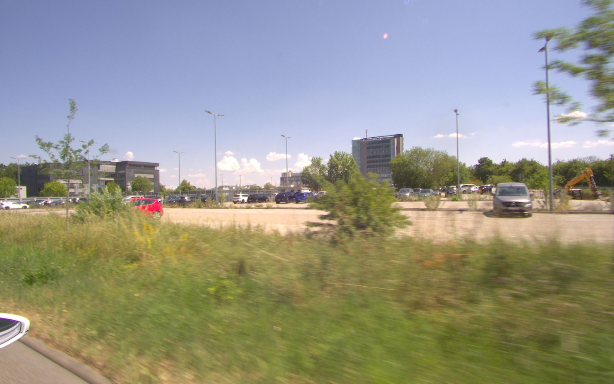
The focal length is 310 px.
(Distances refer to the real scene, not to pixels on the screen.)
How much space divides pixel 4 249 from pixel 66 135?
15.0ft

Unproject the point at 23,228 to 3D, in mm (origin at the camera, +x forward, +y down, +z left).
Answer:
(10057, 955, 9100)

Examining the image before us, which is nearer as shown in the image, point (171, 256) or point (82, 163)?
point (171, 256)

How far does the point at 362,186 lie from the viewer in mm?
8480

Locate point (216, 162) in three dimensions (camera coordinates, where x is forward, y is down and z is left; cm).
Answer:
(3505, -383, 1009)

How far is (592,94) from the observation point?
417 centimetres

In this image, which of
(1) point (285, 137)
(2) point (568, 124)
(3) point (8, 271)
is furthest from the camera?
(1) point (285, 137)

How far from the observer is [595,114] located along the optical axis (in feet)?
13.4

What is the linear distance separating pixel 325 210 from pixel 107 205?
12569 millimetres

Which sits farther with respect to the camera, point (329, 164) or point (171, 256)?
point (329, 164)

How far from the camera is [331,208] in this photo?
804 centimetres

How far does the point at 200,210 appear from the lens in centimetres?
3098

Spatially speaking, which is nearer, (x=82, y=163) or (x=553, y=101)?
(x=553, y=101)

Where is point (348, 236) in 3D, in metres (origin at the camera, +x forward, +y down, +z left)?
(7.58, 0.88, -1.00)

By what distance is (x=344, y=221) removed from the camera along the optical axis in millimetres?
7305

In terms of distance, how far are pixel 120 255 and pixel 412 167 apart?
53532 mm

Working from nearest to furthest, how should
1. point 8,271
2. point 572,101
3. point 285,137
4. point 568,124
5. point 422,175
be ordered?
point 568,124 → point 572,101 → point 8,271 → point 285,137 → point 422,175

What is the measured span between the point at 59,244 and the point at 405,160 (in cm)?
5262

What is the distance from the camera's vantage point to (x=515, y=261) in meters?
5.15

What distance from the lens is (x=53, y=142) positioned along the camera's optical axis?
11257 millimetres

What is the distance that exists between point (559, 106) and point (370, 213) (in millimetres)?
4167

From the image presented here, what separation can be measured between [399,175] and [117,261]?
5326cm

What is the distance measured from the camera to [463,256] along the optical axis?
534 cm
